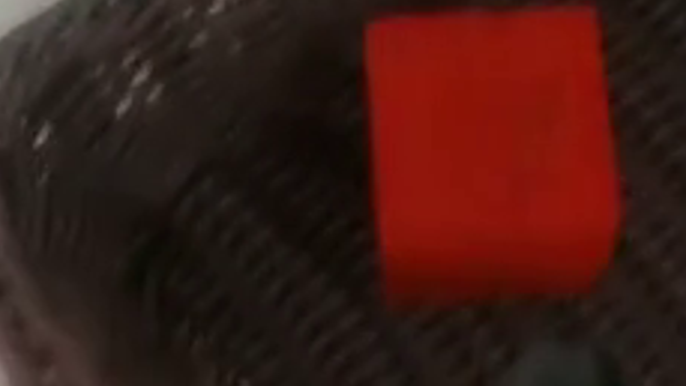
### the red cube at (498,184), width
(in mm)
49 millimeters

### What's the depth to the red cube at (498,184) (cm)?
36.8 centimeters

